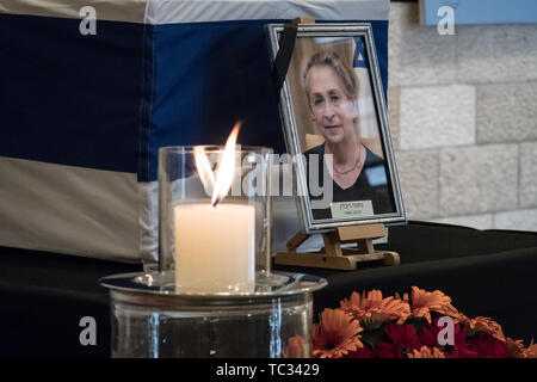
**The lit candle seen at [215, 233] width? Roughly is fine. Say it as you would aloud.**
eight centimetres

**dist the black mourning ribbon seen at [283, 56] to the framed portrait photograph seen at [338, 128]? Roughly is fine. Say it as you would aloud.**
thirteen centimetres

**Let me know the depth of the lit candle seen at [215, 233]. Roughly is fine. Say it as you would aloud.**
one hundred fifty-nine centimetres

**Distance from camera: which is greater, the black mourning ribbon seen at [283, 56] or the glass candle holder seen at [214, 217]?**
the black mourning ribbon

